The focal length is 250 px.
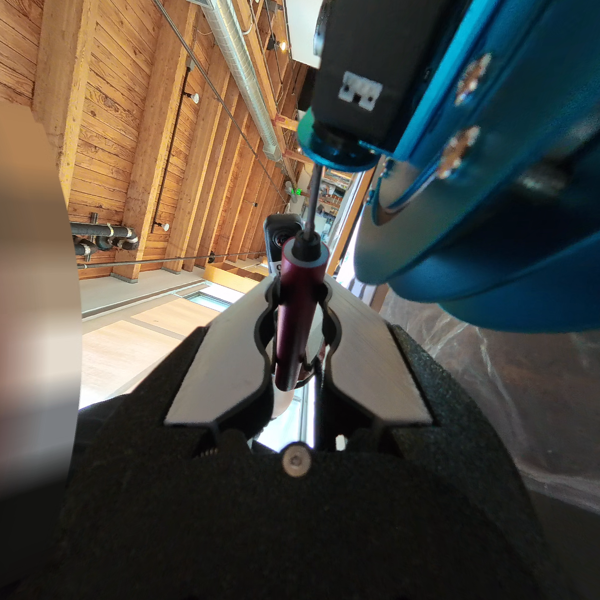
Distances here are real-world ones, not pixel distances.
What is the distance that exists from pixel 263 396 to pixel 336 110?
0.075 metres

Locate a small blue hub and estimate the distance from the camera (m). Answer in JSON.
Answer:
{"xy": [337, 156], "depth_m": 0.068}

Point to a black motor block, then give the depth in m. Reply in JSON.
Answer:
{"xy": [373, 65], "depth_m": 0.051}

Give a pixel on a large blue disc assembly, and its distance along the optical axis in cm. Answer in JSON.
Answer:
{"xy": [487, 227], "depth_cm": 4.1}

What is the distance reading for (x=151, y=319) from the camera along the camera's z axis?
9.882 ft

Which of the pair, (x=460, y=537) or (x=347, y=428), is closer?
(x=460, y=537)

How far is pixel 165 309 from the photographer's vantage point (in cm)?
338.7

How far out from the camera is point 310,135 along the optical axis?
0.069m

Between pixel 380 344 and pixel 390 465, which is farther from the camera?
pixel 380 344

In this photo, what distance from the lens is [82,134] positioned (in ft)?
8.289

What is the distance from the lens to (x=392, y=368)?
76 millimetres

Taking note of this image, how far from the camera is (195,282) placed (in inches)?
185.89

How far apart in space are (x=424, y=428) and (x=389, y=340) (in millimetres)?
31

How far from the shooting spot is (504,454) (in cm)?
5.6

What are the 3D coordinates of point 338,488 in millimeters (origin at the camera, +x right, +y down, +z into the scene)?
(7, 36, 47)

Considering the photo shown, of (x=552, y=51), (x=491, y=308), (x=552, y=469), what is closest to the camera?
(x=552, y=51)

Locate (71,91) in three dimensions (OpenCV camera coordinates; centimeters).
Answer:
(-186.0, -170.0, 204.9)

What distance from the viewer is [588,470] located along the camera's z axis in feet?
0.219

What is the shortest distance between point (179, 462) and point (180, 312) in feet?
12.368

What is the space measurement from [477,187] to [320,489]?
5.8 cm
